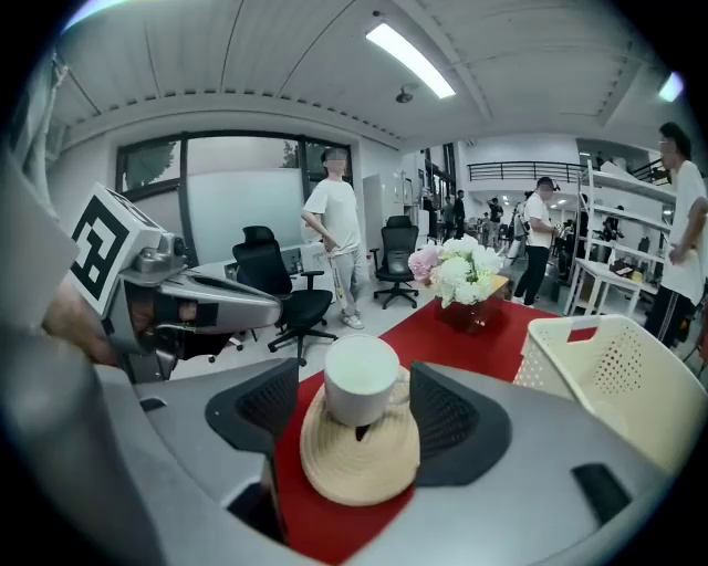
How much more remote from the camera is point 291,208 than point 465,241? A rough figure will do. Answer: about 205cm
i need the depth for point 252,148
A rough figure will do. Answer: about 177cm
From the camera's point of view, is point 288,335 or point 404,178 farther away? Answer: point 404,178
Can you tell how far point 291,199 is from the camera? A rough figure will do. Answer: about 233cm
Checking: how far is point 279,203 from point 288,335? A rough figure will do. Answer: about 188cm
